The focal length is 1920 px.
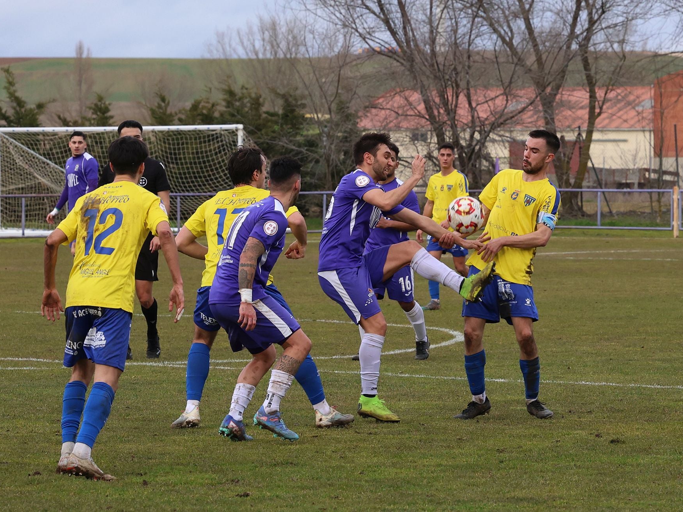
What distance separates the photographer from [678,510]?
8.45 m

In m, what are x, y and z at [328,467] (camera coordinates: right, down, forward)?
(-0.07, 1.12, 10.19)

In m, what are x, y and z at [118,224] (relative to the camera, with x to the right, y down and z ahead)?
(-1.16, -0.16, 9.99)

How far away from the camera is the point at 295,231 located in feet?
41.9

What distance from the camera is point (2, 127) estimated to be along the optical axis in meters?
68.1

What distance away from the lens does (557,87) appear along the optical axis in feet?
219

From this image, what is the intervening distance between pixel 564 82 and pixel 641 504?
2364 inches

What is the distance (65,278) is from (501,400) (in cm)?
2112

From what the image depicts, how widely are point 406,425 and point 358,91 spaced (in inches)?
2245

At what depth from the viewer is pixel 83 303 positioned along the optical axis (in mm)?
9782

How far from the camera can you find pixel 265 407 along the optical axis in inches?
450

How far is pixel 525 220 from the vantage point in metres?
13.1

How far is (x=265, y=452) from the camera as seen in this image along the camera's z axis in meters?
11.0

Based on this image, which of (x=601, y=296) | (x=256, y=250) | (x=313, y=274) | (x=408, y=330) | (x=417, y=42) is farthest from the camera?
(x=417, y=42)

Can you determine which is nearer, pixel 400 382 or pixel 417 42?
pixel 400 382

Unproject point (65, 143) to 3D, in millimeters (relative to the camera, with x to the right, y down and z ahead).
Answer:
(-9067, -3709, 62983)

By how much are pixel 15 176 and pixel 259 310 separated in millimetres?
49046

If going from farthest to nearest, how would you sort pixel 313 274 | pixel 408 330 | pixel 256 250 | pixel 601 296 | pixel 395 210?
pixel 313 274 > pixel 601 296 > pixel 408 330 > pixel 395 210 > pixel 256 250

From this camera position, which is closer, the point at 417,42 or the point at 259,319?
the point at 259,319

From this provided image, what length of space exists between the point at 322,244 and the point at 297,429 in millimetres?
1806

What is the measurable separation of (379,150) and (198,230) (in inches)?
55.8

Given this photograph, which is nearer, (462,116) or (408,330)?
(408,330)

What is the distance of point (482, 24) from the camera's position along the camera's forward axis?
210 feet
